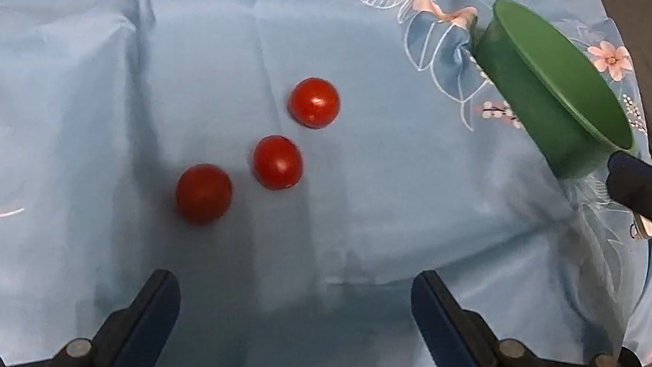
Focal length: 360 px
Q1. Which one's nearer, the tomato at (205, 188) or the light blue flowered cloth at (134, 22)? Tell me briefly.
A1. The tomato, I think.

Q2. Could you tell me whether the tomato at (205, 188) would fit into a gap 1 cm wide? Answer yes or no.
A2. no

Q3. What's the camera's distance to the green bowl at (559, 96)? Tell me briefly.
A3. Maybe 21.6 cm.

